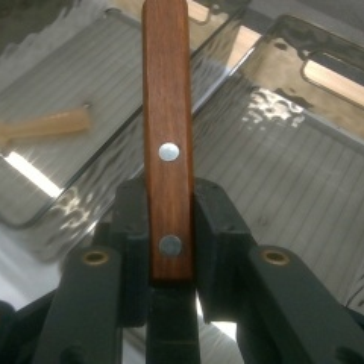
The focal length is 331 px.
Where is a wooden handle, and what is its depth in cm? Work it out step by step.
Pixel: (166, 114)
Endpoints: (145, 140), (192, 140)
Size in the image = 192 - 145 = 47 px
True size ≈ 1.3 cm
Distance from the camera = focal length * true size / size in the image = 331 * 1.3 / 47 = 9.2 cm
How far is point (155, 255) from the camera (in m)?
0.088
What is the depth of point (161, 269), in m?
0.087
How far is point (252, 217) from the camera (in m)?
0.254
